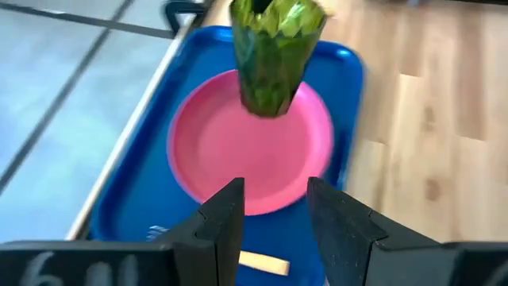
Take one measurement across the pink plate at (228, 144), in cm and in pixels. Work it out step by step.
Actual size ≈ 25.3 cm
Edge pixels: (170, 130), (328, 158)
Apparent size = sqrt((328 - 170)^2 + (158 - 130)^2) = 160 px
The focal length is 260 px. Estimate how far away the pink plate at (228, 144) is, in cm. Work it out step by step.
Depth = focal length * actual size / apparent size = 260 * 25.3 / 160 = 41.1 cm
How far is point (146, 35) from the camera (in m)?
1.78
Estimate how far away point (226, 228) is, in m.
0.07
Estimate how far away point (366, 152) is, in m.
0.41
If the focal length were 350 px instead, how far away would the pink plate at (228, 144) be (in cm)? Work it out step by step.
Depth = focal length * actual size / apparent size = 350 * 25.3 / 160 = 55.3 cm
